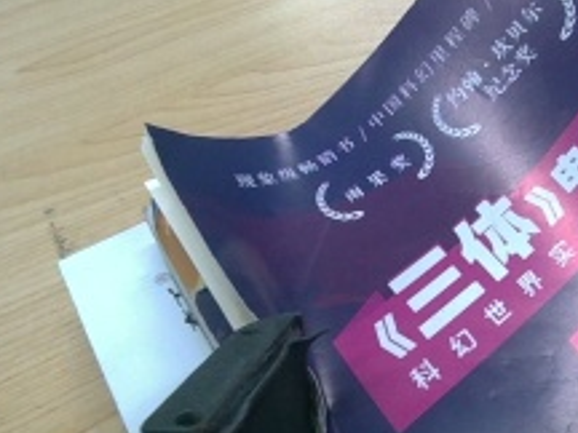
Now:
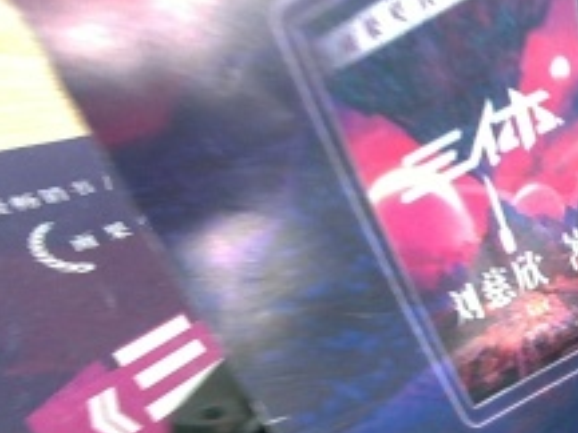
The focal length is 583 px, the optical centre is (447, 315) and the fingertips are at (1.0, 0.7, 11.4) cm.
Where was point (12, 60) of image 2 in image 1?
[278, 76]
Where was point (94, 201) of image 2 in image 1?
[357, 156]
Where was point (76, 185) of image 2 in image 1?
[341, 144]
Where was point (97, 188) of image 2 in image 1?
[357, 143]
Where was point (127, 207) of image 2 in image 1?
[382, 154]
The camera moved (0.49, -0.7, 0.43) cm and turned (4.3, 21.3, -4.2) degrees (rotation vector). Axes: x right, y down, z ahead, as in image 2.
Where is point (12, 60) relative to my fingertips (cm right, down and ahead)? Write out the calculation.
In image 1: (278, 76)
Lens distortion: too large to triangulate
Depth: about 17.1 cm
Right of the camera: about -12.9 cm
Down from the camera: about -7.6 cm
From the fingertips = (right, down, depth) - fingertips = (-12.9, -7.6, 17.1) - (1.0, 0.7, 11.4) = (-13.9, -8.3, 5.7) cm
Would the fingertips close on that exact spot? no
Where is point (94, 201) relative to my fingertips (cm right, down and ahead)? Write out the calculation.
In image 1: (357, 156)
Lens distortion: small
Corrected for the turn = (357, 156) rotated by (-4.3, -21.3, 4.2) degrees = (127, 169)
Shift in x = 127 - 94 = 33 px
Pixels from centre = 127 - 447 = -320 px
Depth = (focal length * move right - pixels from centre * move ahead) / shift = (583 * 0.49 - (-320) * 0.43) / 33 = (285.67 - (-137.6)) / 33 = 423.27 / 33 = 12.8 cm
Right of the camera = (x - centre x) * depth / focal length = (94 - 447) * 12.8 / 583 = -7.8 cm
Down from the camera = (y - centre y) * depth / focal length = (201 - 315) * 12.8 / 583 = -2.5 cm
From the fingertips = (right, down, depth) - fingertips = (-7.8, -2.5, 12.8) - (1.0, 0.7, 11.4) = (-8.8, -3.2, 1.4) cm
Would the fingertips close on that exact spot? no
